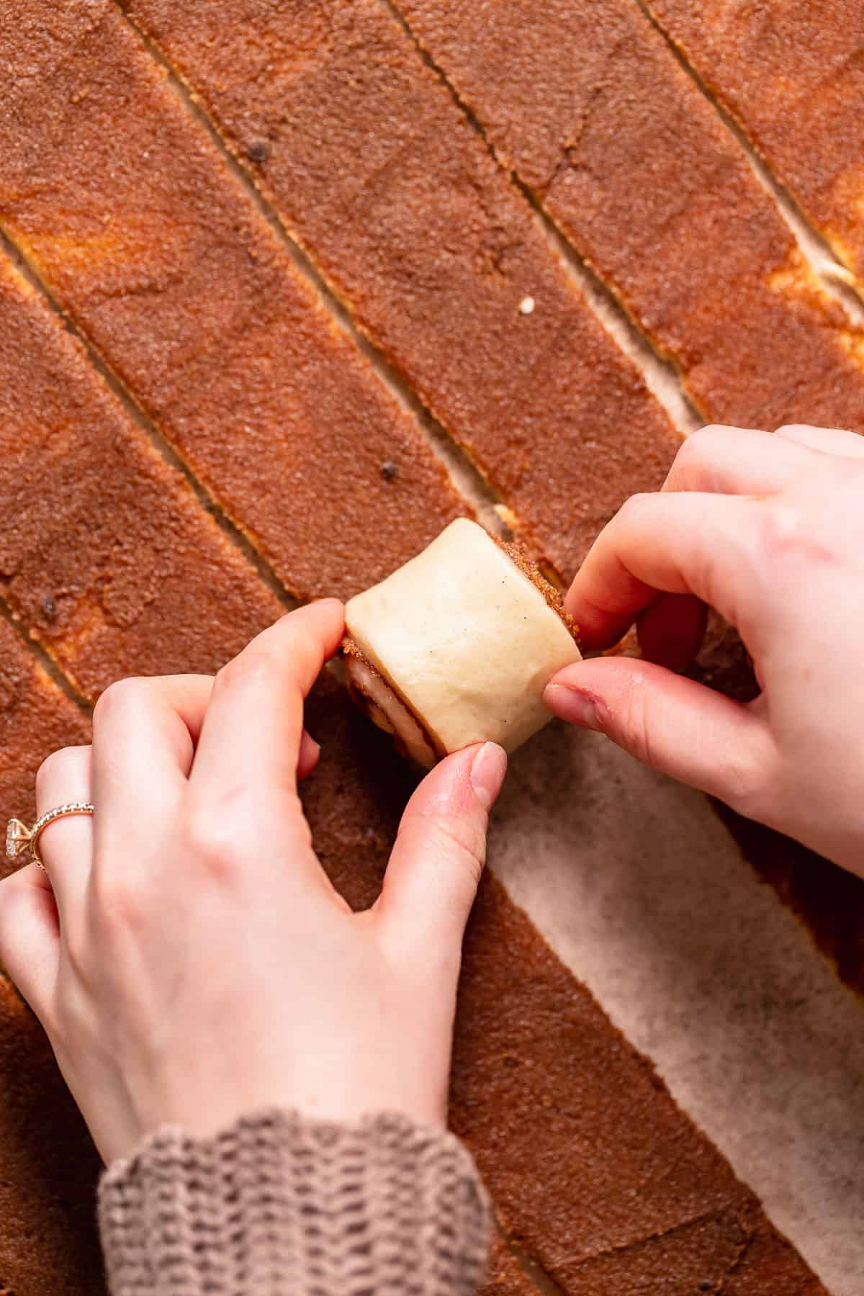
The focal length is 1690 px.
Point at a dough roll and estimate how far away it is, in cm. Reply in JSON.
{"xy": [456, 646], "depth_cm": 38.6}
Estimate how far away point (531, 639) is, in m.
0.39
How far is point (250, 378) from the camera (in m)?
0.42
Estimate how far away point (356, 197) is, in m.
0.42
